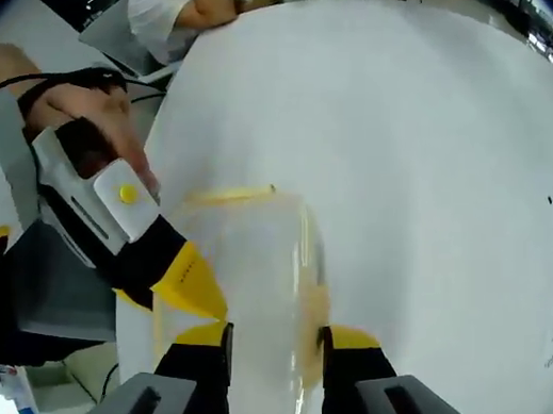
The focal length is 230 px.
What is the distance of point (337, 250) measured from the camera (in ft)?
0.604

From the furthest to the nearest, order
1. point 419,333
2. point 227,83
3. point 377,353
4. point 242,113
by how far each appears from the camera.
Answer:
1. point 227,83
2. point 242,113
3. point 419,333
4. point 377,353

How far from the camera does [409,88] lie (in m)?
0.213

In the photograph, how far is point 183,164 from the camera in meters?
0.268

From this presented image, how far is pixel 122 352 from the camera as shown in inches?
8.44

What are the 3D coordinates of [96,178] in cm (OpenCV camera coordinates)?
(-6.7, -1.3, 6.4)

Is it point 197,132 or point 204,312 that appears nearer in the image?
point 204,312

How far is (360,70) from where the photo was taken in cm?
23.9

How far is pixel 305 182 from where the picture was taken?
212 millimetres

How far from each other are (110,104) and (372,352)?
16.1 centimetres

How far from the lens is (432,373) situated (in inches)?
4.79

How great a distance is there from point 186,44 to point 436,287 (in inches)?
30.61

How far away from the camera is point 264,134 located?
24.3 cm

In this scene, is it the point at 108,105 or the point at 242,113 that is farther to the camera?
the point at 242,113

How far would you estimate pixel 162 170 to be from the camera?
27.9 cm

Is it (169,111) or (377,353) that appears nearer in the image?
(377,353)

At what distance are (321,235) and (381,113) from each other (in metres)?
0.150

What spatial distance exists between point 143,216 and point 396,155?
8.33 inches

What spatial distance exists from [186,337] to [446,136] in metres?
0.280

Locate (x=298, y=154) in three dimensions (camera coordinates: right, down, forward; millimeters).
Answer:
(22, -53, 223)

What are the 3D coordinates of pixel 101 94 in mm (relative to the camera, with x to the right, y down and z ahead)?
(-83, -57, 74)

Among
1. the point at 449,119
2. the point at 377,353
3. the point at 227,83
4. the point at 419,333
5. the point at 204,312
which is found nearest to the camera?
the point at 377,353

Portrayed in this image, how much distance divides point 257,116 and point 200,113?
95 millimetres
